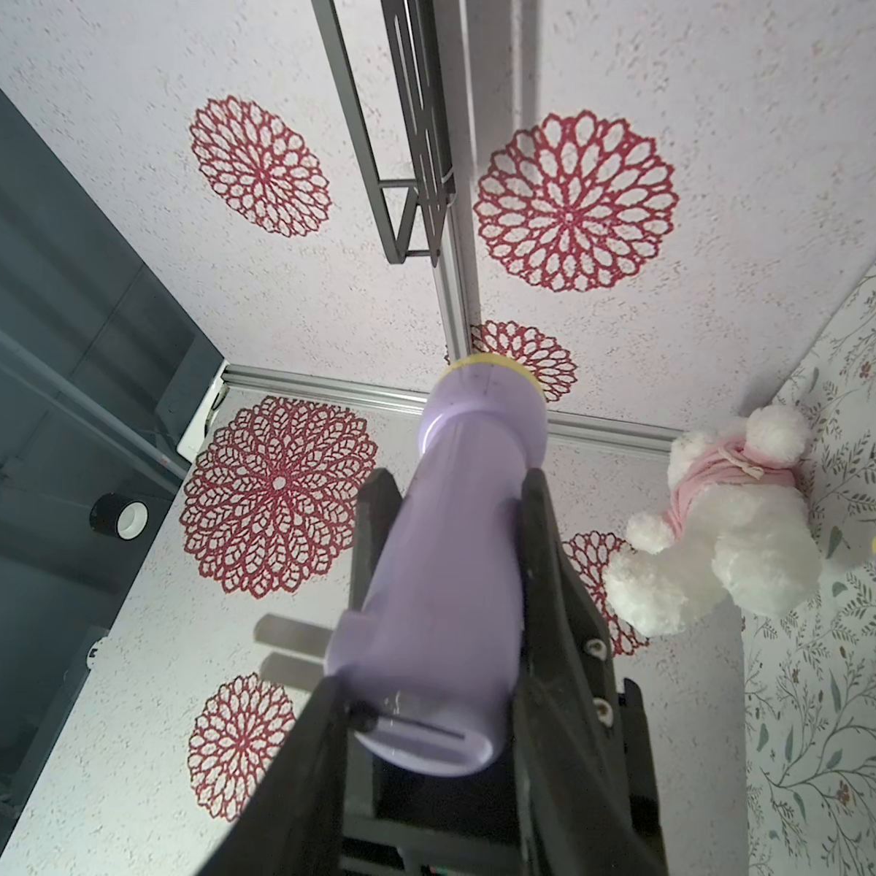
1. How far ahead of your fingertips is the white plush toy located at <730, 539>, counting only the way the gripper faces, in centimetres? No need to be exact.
27 cm.
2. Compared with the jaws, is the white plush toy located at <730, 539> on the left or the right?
Right.
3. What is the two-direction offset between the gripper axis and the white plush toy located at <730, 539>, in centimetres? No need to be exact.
Right by 25 cm, down by 17 cm.
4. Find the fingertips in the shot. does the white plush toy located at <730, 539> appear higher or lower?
Higher.
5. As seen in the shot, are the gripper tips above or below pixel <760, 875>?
Above.
